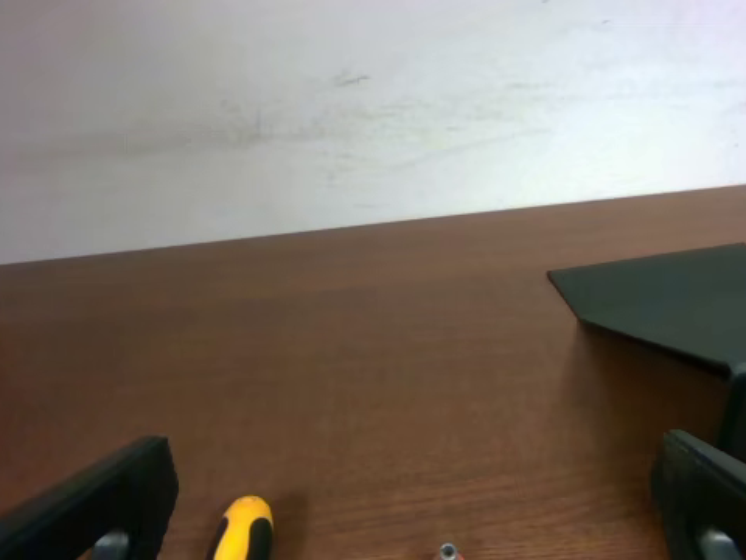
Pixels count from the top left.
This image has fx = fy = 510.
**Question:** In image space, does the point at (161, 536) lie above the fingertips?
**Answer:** no

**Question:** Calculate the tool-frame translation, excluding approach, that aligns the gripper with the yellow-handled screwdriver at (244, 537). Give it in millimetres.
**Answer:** 81 millimetres left; 141 millimetres down

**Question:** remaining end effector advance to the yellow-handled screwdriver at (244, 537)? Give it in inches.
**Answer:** about 3.5 inches

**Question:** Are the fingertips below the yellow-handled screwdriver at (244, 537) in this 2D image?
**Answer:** no

